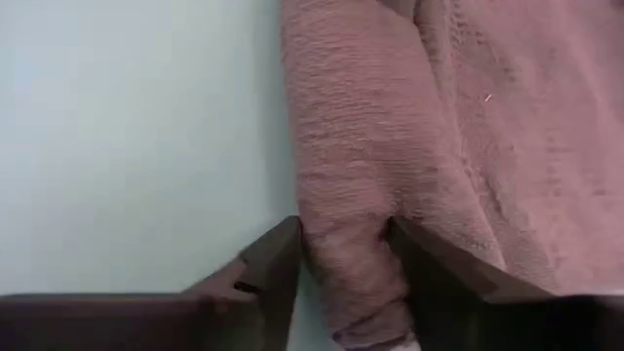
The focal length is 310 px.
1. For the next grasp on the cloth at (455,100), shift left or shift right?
Right, that's it.
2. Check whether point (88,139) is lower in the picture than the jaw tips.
No.
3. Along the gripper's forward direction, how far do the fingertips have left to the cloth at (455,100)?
4.9 cm from the fingertips.
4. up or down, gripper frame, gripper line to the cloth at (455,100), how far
Target offset 3.8 cm up.
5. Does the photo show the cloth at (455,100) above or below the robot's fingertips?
In the photo, the cloth at (455,100) is above the robot's fingertips.
